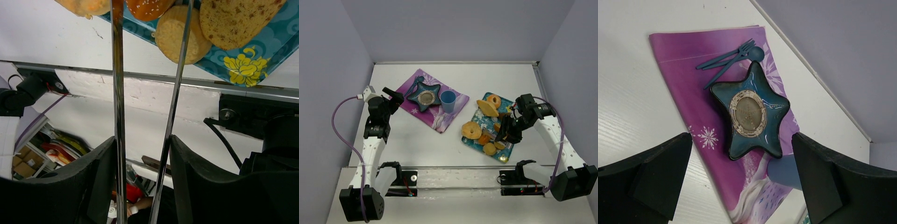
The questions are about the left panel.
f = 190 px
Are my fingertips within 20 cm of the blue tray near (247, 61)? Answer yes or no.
Yes

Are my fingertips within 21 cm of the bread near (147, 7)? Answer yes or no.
Yes

